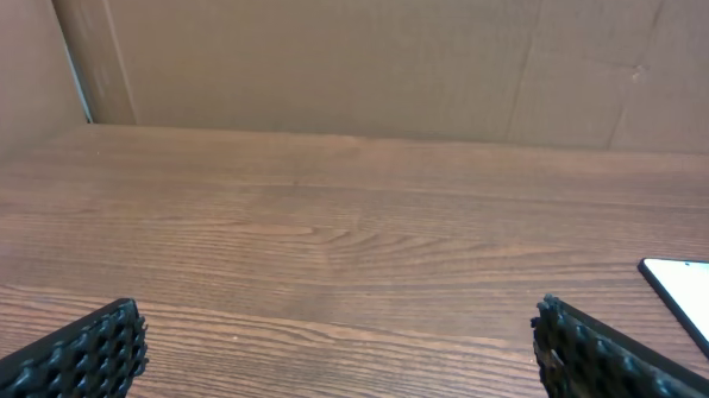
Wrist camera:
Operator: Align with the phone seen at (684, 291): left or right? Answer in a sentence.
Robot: Horizontally, the phone seen at (684, 291) is offset from the gripper to the right.
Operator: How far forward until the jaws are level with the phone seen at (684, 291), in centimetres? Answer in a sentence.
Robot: Measured along the approach axis, the fingertips are short of the phone seen at (684, 291) by 17.4 centimetres.
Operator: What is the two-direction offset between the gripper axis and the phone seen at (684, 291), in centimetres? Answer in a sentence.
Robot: To line the gripper up with the phone seen at (684, 291) in its own frame, it should move 29.2 centimetres right and 14.5 centimetres down.
